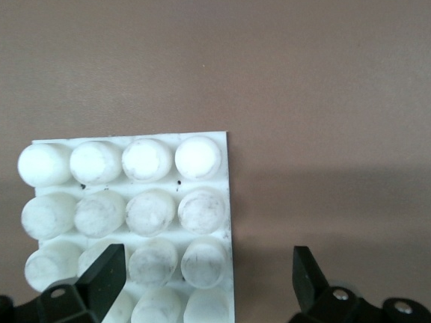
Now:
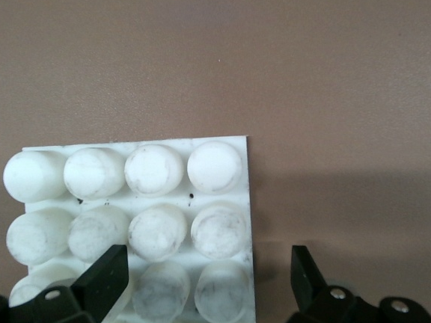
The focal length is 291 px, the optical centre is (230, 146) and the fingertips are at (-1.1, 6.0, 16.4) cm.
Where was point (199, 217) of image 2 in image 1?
[184, 199]
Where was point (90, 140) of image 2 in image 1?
[91, 134]
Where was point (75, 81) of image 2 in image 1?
[78, 83]
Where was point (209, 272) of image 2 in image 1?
[193, 246]
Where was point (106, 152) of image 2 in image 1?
[106, 144]
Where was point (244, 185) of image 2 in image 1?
[223, 173]
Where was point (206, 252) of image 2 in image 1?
[190, 228]
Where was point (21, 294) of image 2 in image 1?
[35, 263]
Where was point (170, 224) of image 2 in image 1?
[161, 206]
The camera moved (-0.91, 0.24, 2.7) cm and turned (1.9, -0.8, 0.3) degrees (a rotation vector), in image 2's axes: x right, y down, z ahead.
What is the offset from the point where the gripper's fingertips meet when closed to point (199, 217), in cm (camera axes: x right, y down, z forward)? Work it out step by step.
Same point in image 1: (184, 199)
Lens distortion: small
Without the rotation = (184, 199) rotated by (-1.9, 0.8, -0.3) degrees = (188, 209)
Disparity in x = 188 - 199 = -11 px
Pixels from centre = 188 - 230 = -42 px
Depth = (focal length * move right - pixels from centre * move ahead) / disparity = (291 * (-0.91) - (-42) * 2.7) / (-11) = (-264.81 - (-113.4)) / (-11) = -151.41 / (-11) = 13.8 cm
Right of the camera = (x - centre x) * depth / focal length = (199 - 230) * 13.8 / 291 = -1.5 cm
Down from the camera = (y - centre y) * depth / focal length = (217 - 146) * 13.8 / 291 = 3.4 cm
From the fingertips = (right, down, depth) - fingertips = (-1.5, 3.4, 13.8) - (-1.1, 6.0, 16.4) = (-0.4, -2.6, -2.6) cm
Would closing now pinch that exact spot? no
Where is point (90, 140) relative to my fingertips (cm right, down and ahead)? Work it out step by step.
Same point in image 1: (91, 134)
Lens distortion: small
Without the rotation = (91, 134) rotated by (-1.9, 0.8, -0.3) degrees = (96, 144)
Disparity in x = 96 - 90 = 6 px, too small to triangulate
Depth by eye ≈ 16.7 cm
Right of the camera ≈ -8.2 cm
Down from the camera ≈ -0.4 cm
From the fingertips = (right, down, depth) - fingertips = (-8.2, -0.4, 16.7) - (-1.1, 6.0, 16.4) = (-7.1, -6.4, 0.3) cm
Would closing now pinch that exact spot? no
